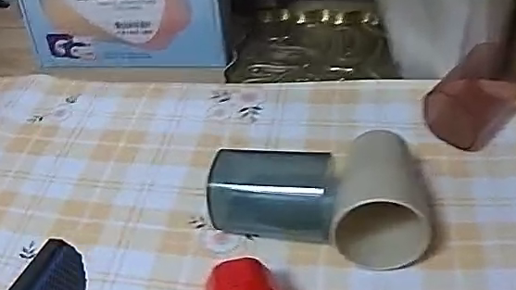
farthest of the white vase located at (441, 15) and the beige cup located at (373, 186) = the white vase
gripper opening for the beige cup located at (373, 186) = 7.3 centimetres
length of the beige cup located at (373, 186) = 11.0 centimetres
